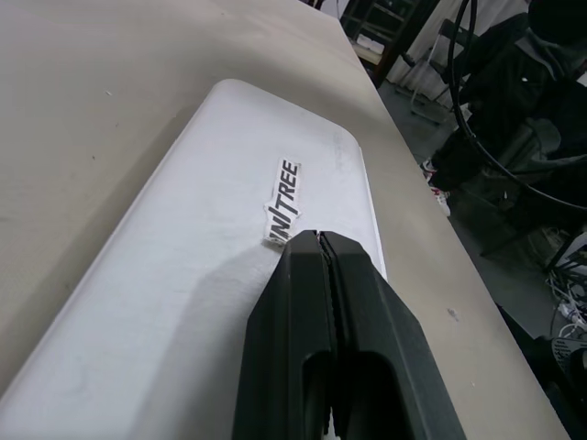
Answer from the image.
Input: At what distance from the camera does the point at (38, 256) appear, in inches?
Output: The point at (38, 256) sits about 3.8 inches away.
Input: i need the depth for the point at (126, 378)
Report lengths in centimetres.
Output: Somewhere near 7.1 centimetres.
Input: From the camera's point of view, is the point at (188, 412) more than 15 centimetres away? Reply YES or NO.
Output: NO.
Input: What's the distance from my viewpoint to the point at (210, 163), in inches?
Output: That's 4.9 inches.
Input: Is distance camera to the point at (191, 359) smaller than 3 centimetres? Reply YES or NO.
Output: NO.
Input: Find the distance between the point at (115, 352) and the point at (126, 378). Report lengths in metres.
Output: Around 0.006 metres, point to point.
